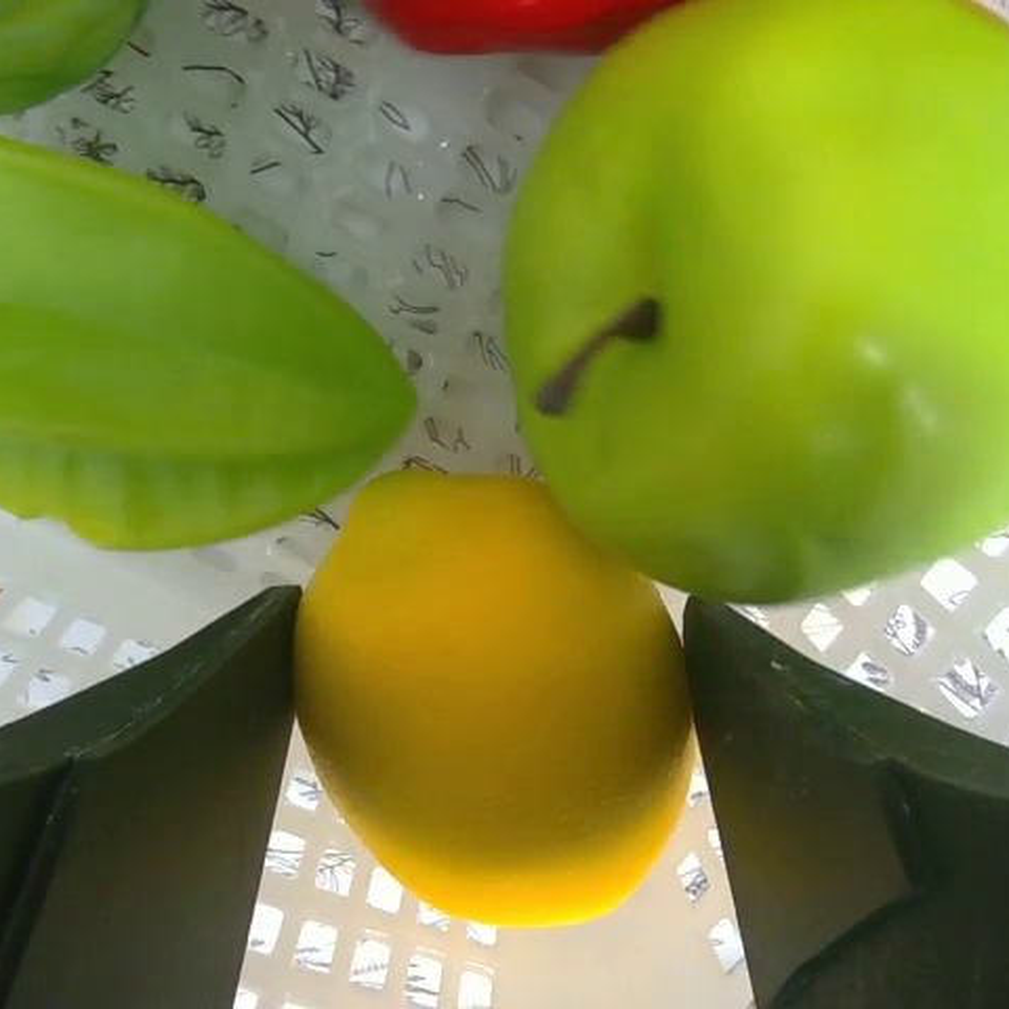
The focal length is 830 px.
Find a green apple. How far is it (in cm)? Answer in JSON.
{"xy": [822, 257], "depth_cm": 7.9}
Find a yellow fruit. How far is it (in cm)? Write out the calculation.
Position in the image: (490, 673)
Edge pixels: (492, 478), (492, 923)
Span in pixels = 923 − 478 = 445 px
Actual span ≈ 7.0 cm
Depth = focal length × actual span ÷ span in pixels = 830 × 7.0 ÷ 445 = 13.1 cm
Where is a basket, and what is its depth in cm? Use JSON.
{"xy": [371, 158], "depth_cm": 14.1}
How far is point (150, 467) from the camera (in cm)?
11.4
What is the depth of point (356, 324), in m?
0.127
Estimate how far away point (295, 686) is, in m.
0.134
